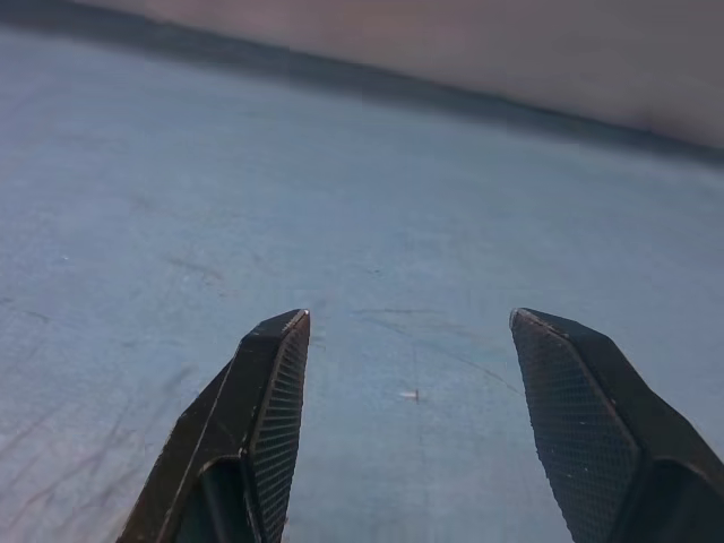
The real-world distance between the point at <44, 222> and the point at <84, 322> is approximately 0.080 meters.
Along the camera's viewing axis, the point at <66, 303> is 0.187 meters out.
The point at <233, 279> sits 0.217 meters from the camera.
The distance from the point at <401, 299> to the point at <66, 303> is 0.151 meters.
Behind the point at <173, 270>, at a greater camera distance, sits the point at <572, 263>, by 0.068 meters.
The distance separating the point at <572, 263> and the point at <173, 270> is roughly 0.235 meters.
Of the point at <84, 322> and the point at <401, 299>, the one in front from the camera's view is the point at <84, 322>.
The point at <44, 222> appears at a camera distance of 0.225 meters.
